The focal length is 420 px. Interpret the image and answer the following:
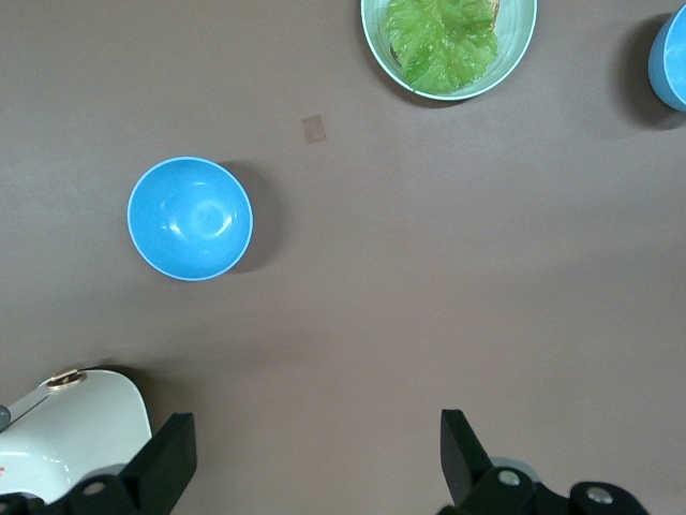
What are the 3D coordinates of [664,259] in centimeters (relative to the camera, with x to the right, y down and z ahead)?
(41.8, -0.4, 54.1)

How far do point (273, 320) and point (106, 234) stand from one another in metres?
0.229

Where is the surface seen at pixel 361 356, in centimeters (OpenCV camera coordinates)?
(2.0, 12.3, 54.3)

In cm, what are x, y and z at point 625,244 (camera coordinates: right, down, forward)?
(36.3, -2.3, 53.6)

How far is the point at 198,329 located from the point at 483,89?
449 mm

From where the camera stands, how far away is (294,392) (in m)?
0.547

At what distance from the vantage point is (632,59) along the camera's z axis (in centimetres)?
50.0

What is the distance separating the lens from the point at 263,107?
1.604ft

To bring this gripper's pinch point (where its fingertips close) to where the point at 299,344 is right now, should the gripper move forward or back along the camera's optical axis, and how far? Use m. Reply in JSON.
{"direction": "forward", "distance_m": 0.373}

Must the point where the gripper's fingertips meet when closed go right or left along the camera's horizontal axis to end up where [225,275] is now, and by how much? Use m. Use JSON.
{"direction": "left", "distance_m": 0.140}

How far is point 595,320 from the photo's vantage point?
1.805 ft

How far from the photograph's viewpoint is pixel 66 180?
1.612ft

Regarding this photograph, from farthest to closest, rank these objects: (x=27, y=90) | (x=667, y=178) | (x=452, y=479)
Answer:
(x=667, y=178) → (x=27, y=90) → (x=452, y=479)

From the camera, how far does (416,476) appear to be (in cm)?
57.5

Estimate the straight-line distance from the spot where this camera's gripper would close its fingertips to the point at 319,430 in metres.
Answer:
0.427

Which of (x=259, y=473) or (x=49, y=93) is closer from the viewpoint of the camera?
(x=49, y=93)

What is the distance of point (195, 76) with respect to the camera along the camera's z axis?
48.0cm

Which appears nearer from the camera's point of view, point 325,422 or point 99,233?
point 99,233

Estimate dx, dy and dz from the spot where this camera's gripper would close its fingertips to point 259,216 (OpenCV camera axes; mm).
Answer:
(-96, -118, 345)

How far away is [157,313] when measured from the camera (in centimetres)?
52.2

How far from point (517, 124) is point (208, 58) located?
37.6cm

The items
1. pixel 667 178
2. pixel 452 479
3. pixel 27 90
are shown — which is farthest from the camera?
pixel 667 178

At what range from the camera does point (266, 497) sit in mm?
571

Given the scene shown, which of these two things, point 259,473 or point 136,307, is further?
point 259,473

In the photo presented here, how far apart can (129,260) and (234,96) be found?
9.34 inches

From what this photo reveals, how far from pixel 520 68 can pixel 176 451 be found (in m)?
0.536

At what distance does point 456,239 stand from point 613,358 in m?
0.279
